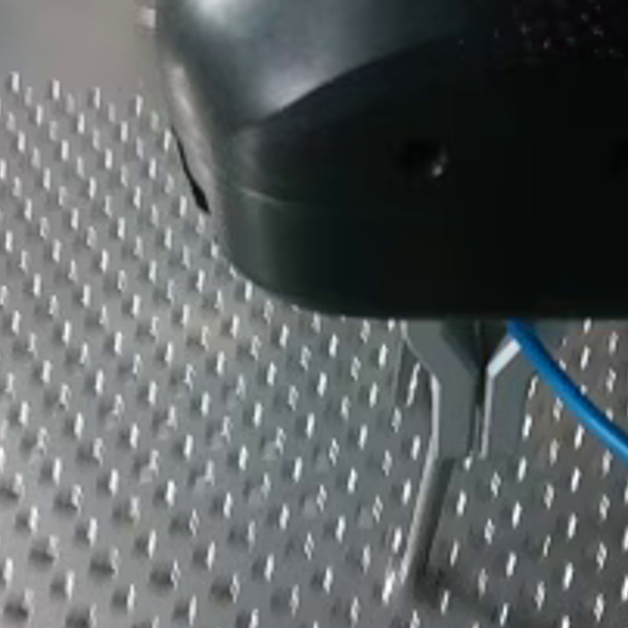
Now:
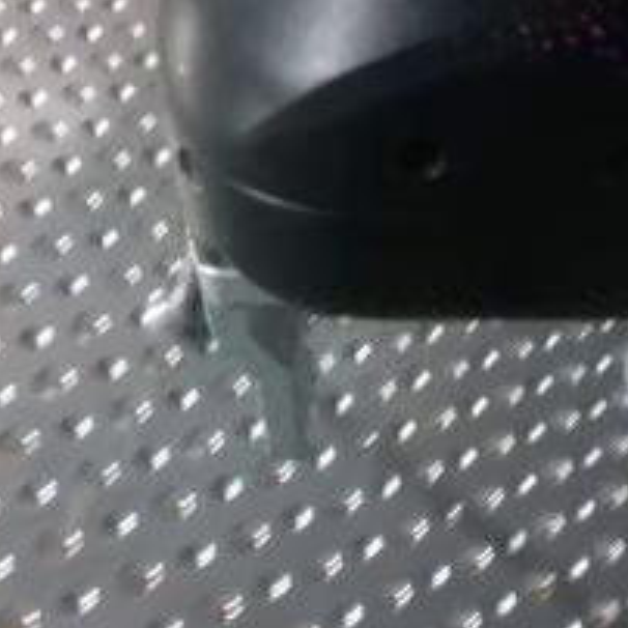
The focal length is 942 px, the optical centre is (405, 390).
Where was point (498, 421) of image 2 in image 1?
out of view
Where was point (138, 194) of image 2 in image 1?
[353, 478]
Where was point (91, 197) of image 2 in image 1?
[318, 493]
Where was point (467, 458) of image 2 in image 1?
out of view
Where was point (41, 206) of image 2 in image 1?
[284, 517]
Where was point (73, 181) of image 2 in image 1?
[301, 483]
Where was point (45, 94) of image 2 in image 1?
[262, 405]
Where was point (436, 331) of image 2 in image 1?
out of view
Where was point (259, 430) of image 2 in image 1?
out of view
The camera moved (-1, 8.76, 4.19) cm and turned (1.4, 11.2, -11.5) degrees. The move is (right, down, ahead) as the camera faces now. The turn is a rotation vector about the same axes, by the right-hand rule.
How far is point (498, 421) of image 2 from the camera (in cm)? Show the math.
Same point in image 1: out of view, so can't triangulate
Depth: about 28.9 cm
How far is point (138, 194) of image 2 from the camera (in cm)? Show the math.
Same point in image 1: (353, 478)
Lens distortion: small
With the camera's turn undone = (353, 478) rotated by (-1.4, -11.2, 11.5) degrees = (145, 473)
Disparity in y = 473 - 194 = 279 px
Pixels from centre = 473 - 390 = 83 px
Depth = (focal length * move down - pixels from centre * move ahead) / disparity = (942 * 8.76 - 83 * 4.19) / 279 = (8251.92 - 347.77) / 279 = 7904.15 / 279 = 28.3 cm
